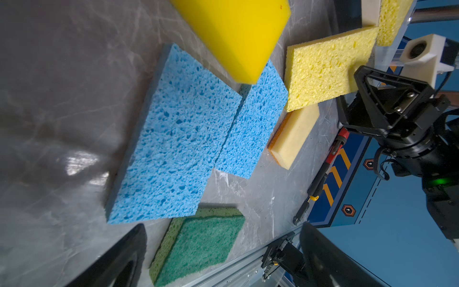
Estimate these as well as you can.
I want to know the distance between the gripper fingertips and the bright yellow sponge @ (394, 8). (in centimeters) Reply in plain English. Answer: From the end effector fingertips to the bright yellow sponge @ (394, 8) it is 29.0 cm.
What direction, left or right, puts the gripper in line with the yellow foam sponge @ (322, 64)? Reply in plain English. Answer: From the hand's current position, the yellow foam sponge @ (322, 64) is to the right.
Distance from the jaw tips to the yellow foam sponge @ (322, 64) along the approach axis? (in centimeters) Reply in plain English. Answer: To be level with the yellow foam sponge @ (322, 64), the gripper must still advance 15.4 cm.
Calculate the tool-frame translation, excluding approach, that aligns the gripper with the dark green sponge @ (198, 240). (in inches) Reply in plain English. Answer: To center the dark green sponge @ (198, 240) on the tool axis, the gripper moves 1.0 in to the left and 3.3 in down.
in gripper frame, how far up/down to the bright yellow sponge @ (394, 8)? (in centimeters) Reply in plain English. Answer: The gripper's vertical error to the bright yellow sponge @ (394, 8), expressed in its own frame, is 13.2 cm up.
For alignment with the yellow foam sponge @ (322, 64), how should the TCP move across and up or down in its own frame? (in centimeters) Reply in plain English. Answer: Aligning the claw with the yellow foam sponge @ (322, 64) in the tool frame takes 12.6 cm to the right and 7.8 cm up.
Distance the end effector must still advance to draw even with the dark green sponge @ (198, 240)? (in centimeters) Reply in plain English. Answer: In the pointing direction, the distance still to close between the jaws and the dark green sponge @ (198, 240) is 5.1 cm.
